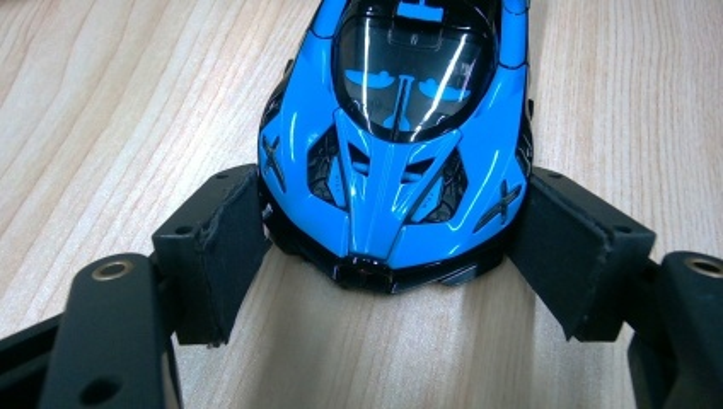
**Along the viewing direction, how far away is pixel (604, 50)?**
5.4 inches

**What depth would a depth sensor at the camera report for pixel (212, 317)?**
2.7 inches

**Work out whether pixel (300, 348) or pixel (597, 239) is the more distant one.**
pixel (300, 348)

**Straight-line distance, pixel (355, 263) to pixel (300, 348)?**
1.2 inches

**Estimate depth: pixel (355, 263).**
3.2 inches

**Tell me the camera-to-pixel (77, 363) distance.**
1.9 inches

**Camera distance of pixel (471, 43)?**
3.7 inches

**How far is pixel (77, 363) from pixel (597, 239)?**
3.2 inches

